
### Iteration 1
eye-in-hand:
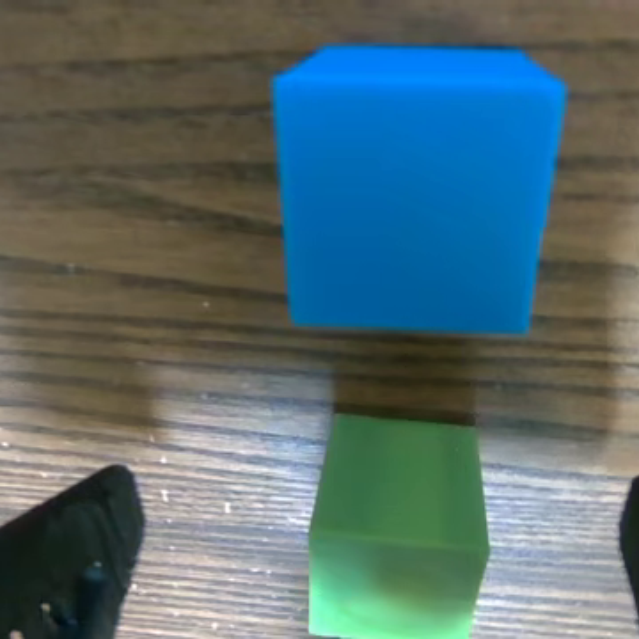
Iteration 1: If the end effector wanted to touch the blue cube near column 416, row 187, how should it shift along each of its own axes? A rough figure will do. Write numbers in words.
Right four millimetres / up fifty-nine millimetres / back eighteen millimetres.


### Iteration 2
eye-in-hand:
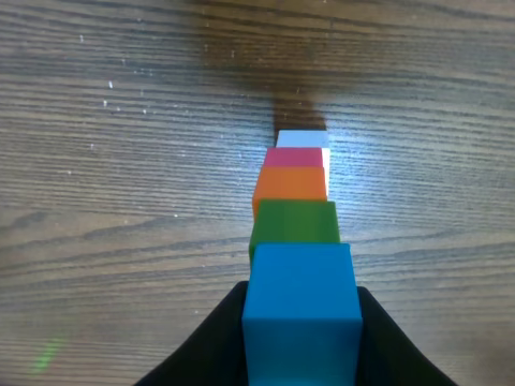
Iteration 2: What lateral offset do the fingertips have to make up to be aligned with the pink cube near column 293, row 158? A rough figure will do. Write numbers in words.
Left four millimetres.

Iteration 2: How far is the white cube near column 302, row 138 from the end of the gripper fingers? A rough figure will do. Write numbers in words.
One hundred millimetres.

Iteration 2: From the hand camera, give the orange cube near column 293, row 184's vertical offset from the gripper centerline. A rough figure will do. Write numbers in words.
Up nineteen millimetres.

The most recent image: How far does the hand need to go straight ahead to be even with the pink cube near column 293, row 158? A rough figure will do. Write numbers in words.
Sixty millimetres.

